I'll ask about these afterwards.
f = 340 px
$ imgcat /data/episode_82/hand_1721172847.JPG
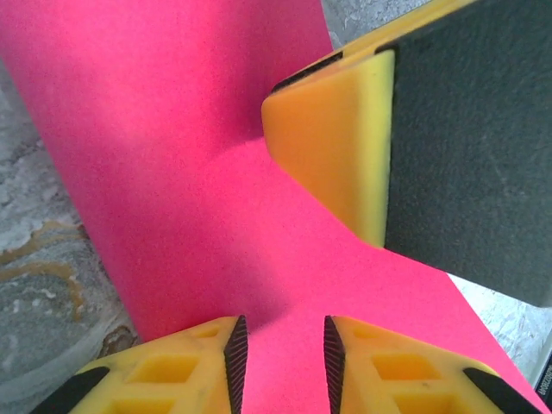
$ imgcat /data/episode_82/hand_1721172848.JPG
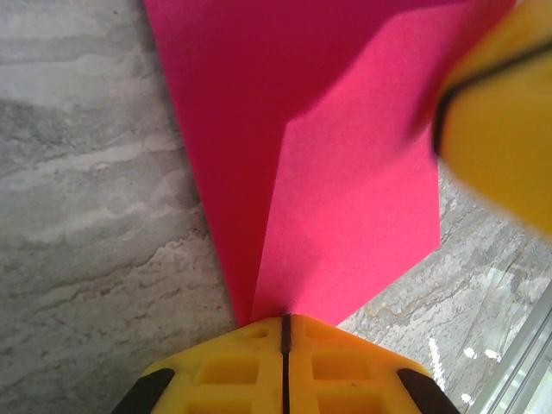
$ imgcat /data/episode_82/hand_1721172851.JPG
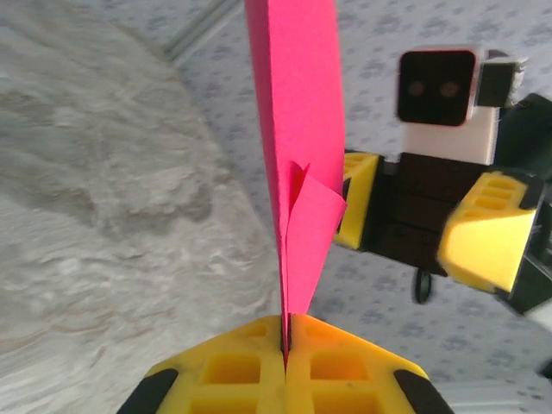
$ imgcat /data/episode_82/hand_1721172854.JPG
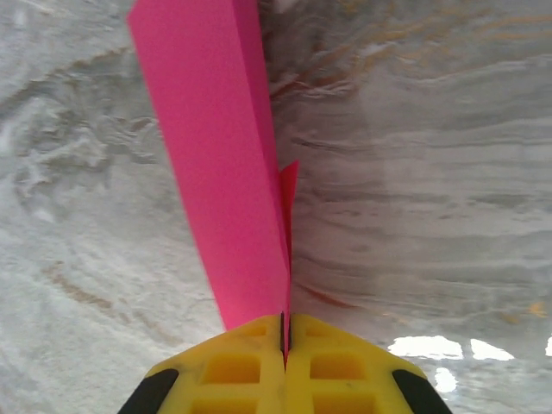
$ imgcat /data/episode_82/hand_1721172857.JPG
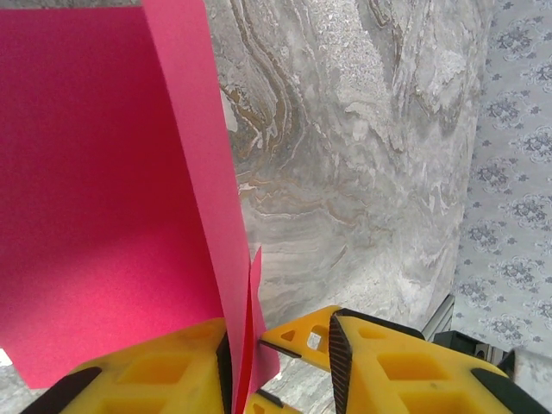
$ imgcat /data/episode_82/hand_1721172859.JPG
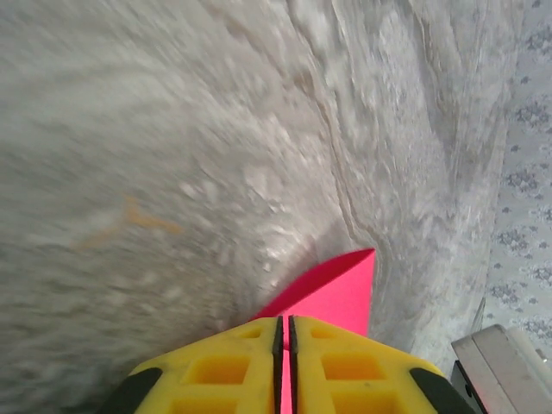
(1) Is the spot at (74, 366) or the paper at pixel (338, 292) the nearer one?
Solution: spot at (74, 366)
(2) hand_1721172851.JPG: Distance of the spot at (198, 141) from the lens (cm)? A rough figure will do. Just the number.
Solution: 69
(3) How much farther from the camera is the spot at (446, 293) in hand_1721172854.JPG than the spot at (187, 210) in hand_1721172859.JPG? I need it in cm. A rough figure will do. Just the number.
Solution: 3
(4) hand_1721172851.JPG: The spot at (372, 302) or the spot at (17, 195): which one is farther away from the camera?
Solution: spot at (372, 302)
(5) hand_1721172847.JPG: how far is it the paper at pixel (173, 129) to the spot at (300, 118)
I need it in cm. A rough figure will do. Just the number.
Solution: 3
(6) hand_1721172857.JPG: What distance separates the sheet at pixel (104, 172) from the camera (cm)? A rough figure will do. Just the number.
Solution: 10
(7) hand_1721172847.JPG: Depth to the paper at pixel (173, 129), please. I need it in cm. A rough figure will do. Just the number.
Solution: 8
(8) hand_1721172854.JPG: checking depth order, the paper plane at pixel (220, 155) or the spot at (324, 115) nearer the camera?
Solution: spot at (324, 115)
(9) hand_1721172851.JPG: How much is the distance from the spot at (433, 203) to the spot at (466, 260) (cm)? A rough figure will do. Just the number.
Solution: 8
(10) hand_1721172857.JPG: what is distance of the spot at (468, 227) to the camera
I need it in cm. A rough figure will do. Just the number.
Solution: 66
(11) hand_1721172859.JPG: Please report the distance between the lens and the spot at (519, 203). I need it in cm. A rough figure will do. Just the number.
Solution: 62
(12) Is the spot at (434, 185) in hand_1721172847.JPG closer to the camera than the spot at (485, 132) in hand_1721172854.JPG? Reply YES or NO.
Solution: YES
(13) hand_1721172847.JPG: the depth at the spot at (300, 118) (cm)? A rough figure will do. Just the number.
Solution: 7
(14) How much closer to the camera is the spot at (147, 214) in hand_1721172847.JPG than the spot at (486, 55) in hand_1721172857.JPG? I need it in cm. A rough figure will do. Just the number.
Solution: 48
